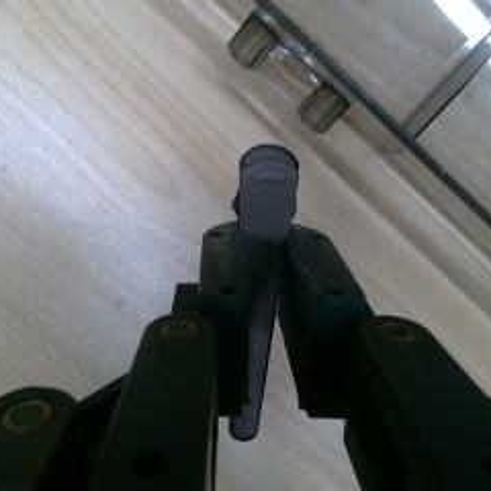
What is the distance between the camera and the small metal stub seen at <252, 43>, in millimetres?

About 112 mm from the camera.

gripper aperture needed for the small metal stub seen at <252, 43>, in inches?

Approximately 0.4 in.

